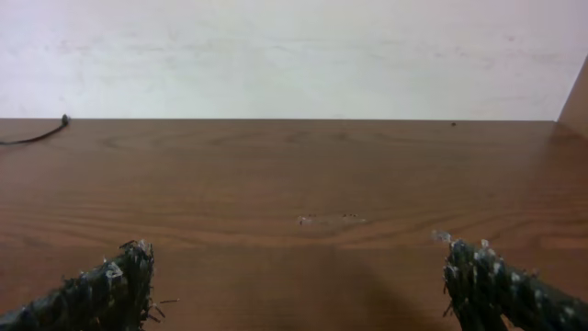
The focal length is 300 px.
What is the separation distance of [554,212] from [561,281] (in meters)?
0.12

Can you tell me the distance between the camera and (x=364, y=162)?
0.47m

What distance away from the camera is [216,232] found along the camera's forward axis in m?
0.34

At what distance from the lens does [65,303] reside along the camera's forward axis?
0.06 meters

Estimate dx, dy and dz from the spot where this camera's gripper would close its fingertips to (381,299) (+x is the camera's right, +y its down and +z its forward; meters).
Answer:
(0.083, 0.088, 0.175)

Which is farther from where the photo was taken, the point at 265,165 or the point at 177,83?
the point at 177,83

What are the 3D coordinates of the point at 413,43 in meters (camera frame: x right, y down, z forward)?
(0.215, -0.211, 0.519)

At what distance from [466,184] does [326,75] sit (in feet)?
0.96

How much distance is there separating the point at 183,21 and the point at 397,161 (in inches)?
16.85

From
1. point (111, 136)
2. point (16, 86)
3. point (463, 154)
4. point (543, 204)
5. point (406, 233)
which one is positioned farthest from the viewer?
point (16, 86)

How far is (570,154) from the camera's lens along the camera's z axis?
1.644ft

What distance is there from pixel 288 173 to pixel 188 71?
282 mm

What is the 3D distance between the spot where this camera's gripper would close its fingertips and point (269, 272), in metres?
0.21

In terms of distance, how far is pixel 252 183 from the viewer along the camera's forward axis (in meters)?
0.42

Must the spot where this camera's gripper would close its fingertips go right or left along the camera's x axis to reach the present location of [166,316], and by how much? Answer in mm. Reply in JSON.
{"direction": "left", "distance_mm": 107}

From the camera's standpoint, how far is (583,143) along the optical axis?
532mm

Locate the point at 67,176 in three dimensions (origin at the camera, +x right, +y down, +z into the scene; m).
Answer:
(-0.326, 0.019, 0.431)

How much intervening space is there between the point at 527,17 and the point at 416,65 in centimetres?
18.7

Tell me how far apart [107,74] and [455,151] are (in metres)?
0.65

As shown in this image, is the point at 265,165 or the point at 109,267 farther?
the point at 265,165

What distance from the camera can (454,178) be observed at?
0.44m

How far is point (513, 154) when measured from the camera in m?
0.50

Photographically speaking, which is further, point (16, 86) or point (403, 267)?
point (16, 86)

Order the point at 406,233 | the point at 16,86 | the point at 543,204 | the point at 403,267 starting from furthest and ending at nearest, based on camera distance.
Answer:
the point at 16,86
the point at 543,204
the point at 406,233
the point at 403,267

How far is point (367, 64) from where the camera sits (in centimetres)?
53.7

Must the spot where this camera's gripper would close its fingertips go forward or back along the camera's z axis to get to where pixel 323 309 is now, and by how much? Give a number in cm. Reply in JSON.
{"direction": "forward", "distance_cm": 16.7}

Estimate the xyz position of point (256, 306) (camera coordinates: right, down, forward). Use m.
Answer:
(-0.031, 0.126, 0.264)
